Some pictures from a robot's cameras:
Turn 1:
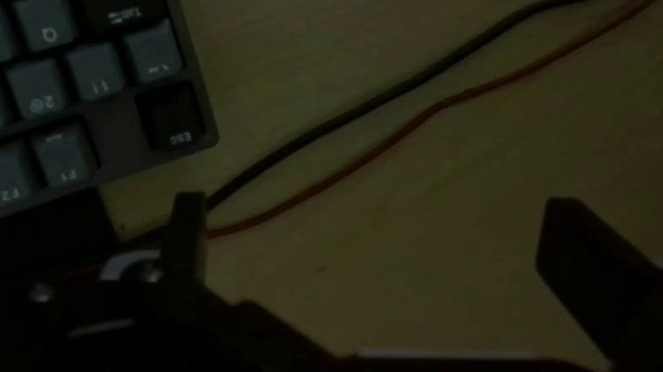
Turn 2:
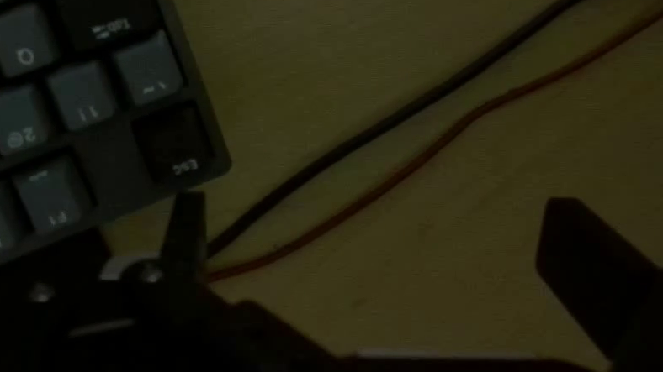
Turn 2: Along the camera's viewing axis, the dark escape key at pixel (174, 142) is 18.7 centimetres out.
